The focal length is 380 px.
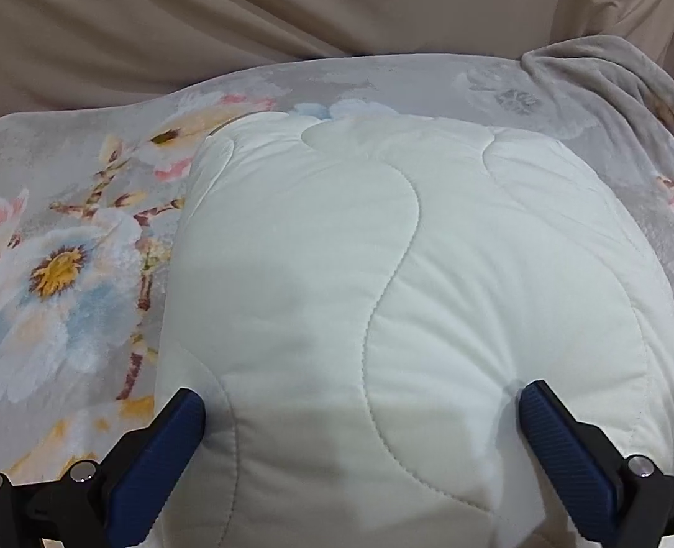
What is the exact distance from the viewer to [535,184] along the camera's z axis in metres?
0.137

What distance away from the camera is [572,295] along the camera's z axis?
4.53 inches

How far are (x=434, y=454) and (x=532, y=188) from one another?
0.351ft

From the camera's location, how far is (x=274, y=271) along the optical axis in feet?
0.417

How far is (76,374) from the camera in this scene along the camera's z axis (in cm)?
20.9

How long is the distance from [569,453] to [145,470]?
102 mm

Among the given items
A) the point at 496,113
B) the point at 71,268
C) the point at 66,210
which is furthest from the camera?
the point at 496,113

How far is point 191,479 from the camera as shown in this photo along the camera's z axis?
10.4 centimetres

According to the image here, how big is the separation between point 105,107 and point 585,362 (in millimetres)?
605

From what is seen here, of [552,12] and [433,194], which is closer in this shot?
[433,194]

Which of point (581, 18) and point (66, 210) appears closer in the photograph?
point (66, 210)

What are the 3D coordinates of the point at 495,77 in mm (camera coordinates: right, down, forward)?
(225, -286, 467)

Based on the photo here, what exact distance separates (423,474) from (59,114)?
0.606 meters

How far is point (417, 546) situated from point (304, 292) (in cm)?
8.5

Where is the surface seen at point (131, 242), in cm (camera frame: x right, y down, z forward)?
(-17.9, -2.7, 29.9)

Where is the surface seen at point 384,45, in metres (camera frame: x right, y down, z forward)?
(0.065, -0.330, 0.481)

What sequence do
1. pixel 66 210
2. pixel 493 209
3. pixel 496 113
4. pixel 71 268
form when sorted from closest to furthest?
pixel 493 209 < pixel 71 268 < pixel 66 210 < pixel 496 113

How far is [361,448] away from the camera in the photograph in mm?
99

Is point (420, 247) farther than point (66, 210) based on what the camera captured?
No

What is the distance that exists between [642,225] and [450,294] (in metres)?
0.328

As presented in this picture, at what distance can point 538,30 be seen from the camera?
18.65 inches

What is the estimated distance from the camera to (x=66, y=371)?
0.689 feet

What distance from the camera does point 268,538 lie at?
92 millimetres
